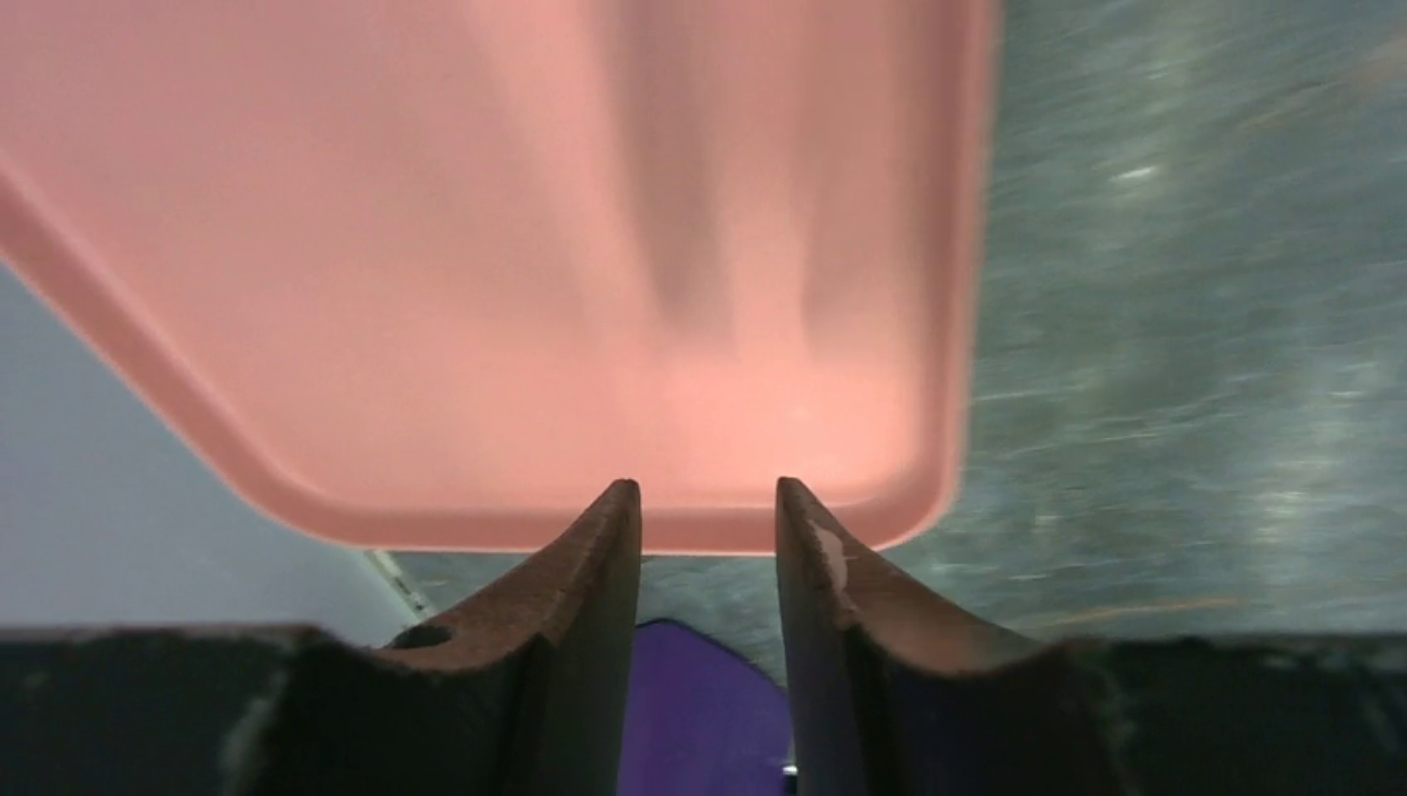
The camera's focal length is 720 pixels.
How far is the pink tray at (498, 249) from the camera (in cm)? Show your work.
Real size ≈ 22.8 cm
Edge pixels: (20, 277), (976, 277)
Size in pixels = 976 − 20 = 956 px
Depth = focal length × real size / size in pixels = 720 × 22.8 / 956 = 17.2 cm
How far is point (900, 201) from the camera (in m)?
0.143
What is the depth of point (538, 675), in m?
0.058
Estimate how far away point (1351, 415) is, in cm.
16.6
